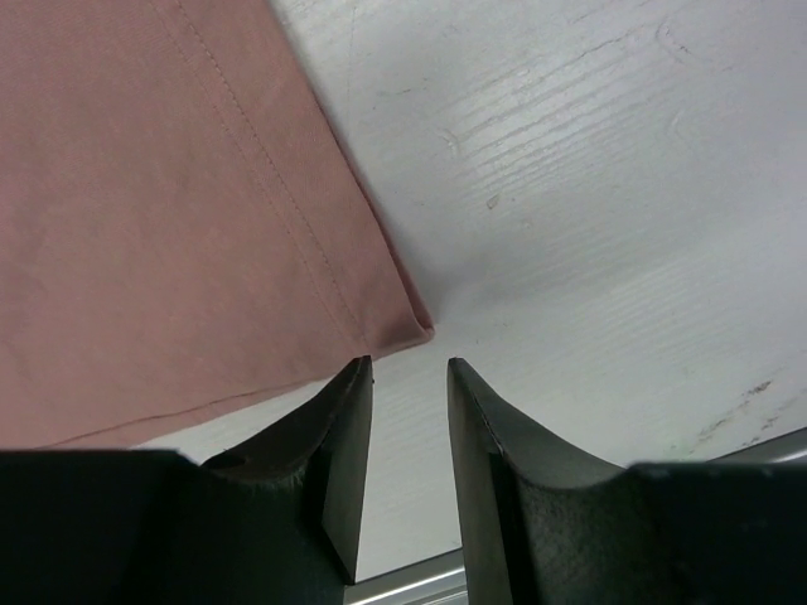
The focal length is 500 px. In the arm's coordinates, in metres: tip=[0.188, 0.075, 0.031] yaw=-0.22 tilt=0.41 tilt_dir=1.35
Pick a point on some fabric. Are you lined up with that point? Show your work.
Fabric: pixel (199, 265)
Going straight down, the gripper lands at: (410, 330)
Offset right in the image: about -0.066 m
Offset up in the image: about 0.025 m
Image right, in the arm's axes = (cos(yaw), sin(yaw)) = (cos(-0.22), sin(-0.22)) = (0.976, -0.218)
Image up, in the arm's axes = (-sin(yaw), cos(yaw)) = (0.218, 0.976)
Move = offset right * image right + offset up * image up = -0.066 * (0.976, -0.218) + 0.025 * (0.218, 0.976) = (-0.059, 0.039) m
Target = tip + move = (0.188, 0.075) + (-0.059, 0.039) = (0.129, 0.114) m
Length of the move = sqrt((-0.059)^2 + 0.039^2) = 0.071 m
Lined up (within 0.02 m)? 0.071 >= 0.02, so no
